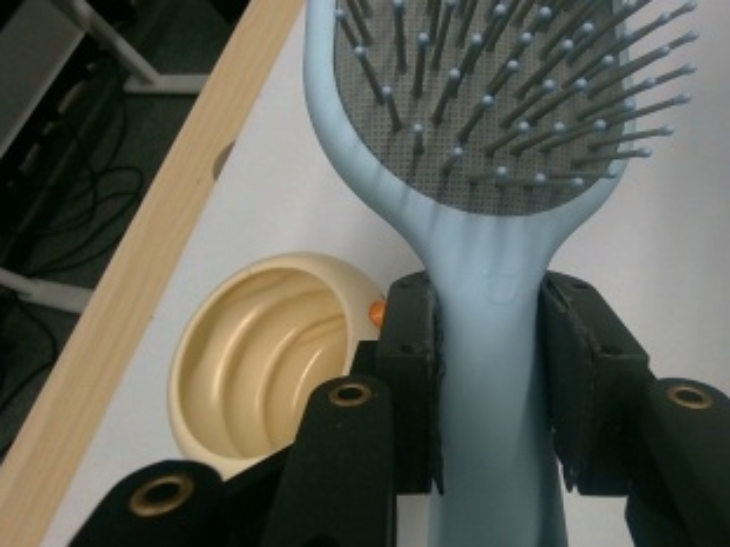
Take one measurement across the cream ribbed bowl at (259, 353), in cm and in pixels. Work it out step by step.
Real size ~ 9.5 cm
Opposite edges: (184, 451), (336, 260)
Size in pixels = sqrt((336 - 184)**2 + (451 - 260)**2) = 244 px
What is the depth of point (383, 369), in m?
0.075
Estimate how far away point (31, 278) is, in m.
1.510
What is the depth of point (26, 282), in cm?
139.7
